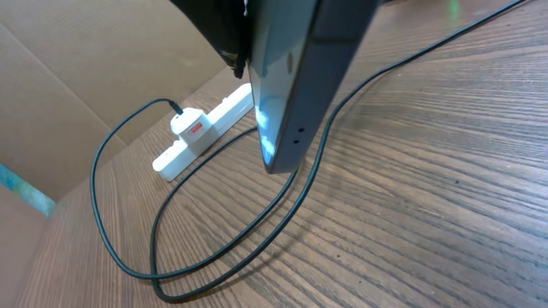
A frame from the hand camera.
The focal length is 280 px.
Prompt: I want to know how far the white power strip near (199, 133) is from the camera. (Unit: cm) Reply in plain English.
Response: Roughly 40.1 cm.

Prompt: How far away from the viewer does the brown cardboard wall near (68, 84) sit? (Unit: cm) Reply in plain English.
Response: Somewhere near 63.8 cm.

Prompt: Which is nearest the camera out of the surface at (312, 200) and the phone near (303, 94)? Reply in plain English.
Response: That would be the phone near (303, 94).

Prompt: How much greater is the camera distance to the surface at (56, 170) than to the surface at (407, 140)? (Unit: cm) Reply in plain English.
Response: Around 44.3 cm, I think.

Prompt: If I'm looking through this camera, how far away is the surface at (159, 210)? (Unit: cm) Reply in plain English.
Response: 35.1 cm, roughly.

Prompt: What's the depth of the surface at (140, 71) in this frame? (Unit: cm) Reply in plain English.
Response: It's about 70.9 cm away.

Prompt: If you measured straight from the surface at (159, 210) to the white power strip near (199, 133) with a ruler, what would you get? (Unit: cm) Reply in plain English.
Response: About 11.9 cm, straight-line.

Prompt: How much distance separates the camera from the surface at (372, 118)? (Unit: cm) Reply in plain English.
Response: It's roughly 26.7 cm from the lens.

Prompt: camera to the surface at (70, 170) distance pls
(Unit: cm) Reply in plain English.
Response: 68.0 cm or so.

